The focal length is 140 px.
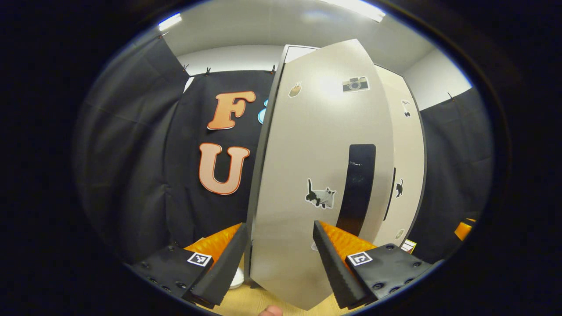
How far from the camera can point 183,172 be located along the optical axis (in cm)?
71.8

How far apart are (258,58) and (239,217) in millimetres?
1330

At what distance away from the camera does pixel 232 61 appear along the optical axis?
2.728ft

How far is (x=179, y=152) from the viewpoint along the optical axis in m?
0.700

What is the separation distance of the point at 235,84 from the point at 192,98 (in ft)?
1.064

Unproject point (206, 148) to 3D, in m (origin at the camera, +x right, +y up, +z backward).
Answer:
(-0.437, 0.088, -0.746)

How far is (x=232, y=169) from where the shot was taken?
76.1 cm

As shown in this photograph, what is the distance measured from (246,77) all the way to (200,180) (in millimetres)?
842

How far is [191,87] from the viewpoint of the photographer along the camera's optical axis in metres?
0.744

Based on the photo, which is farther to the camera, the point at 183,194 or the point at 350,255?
the point at 183,194

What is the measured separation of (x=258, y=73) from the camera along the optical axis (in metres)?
0.827

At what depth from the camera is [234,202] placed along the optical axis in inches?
29.96

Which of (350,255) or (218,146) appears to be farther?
(218,146)

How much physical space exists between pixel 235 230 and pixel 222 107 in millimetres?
862

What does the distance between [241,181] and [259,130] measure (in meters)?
0.352

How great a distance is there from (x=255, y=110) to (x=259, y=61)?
54.2 centimetres

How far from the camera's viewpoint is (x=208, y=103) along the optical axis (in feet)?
2.513

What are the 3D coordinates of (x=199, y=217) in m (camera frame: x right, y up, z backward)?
(-0.525, -0.415, -0.738)

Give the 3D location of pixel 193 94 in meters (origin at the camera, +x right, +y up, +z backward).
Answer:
(-0.611, 0.534, -0.746)

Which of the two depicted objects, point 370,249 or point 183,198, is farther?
point 183,198

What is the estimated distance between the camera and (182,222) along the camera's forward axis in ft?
2.234
